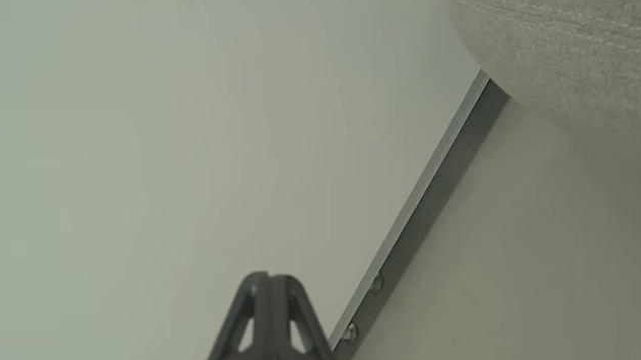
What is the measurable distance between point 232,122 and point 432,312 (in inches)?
15.89

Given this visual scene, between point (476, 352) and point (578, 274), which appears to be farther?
point (476, 352)

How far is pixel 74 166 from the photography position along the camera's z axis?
1.953 ft

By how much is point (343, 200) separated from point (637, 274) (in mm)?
353

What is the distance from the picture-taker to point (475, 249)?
2.347 ft

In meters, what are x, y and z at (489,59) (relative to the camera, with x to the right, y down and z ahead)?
(0.107, -0.076, 0.347)

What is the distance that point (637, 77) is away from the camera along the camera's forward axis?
22.2cm

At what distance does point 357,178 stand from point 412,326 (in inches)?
10.00

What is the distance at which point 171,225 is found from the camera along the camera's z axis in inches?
26.18

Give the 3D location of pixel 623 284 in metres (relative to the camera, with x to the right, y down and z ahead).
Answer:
(0.300, 0.106, 0.522)

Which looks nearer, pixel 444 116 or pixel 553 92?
pixel 553 92

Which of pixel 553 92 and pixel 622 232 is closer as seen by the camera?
pixel 553 92

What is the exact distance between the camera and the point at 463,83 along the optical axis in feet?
2.30

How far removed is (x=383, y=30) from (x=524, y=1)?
0.38 meters

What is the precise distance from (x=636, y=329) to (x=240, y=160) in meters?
0.47

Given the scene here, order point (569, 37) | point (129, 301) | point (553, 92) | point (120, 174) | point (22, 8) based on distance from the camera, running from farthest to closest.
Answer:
1. point (129, 301)
2. point (120, 174)
3. point (22, 8)
4. point (553, 92)
5. point (569, 37)

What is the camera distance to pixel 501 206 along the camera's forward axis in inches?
27.49

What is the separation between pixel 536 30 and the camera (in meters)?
0.27

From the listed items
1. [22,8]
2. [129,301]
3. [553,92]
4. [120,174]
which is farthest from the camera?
[129,301]

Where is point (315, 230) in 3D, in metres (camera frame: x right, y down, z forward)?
(-0.007, 0.075, 0.732)

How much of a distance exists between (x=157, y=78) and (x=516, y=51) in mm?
418

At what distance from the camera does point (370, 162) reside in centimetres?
71.2

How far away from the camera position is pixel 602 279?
1.785ft
